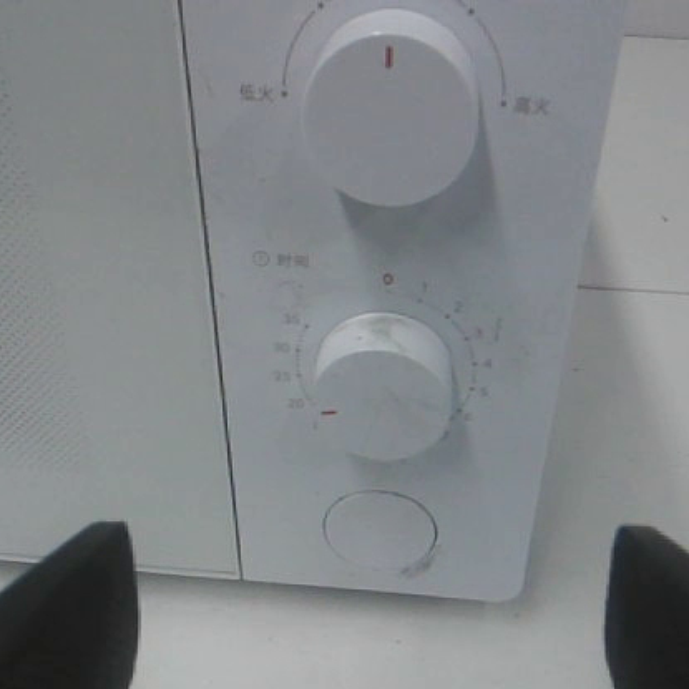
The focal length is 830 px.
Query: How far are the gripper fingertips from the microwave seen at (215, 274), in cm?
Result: roughly 12 centimeters
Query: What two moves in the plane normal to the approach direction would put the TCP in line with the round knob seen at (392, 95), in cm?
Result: 1 centimeter to the right / 6 centimeters up
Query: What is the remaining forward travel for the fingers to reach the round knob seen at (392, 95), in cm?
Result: roughly 8 centimeters
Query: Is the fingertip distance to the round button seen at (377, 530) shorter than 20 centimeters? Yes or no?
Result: yes
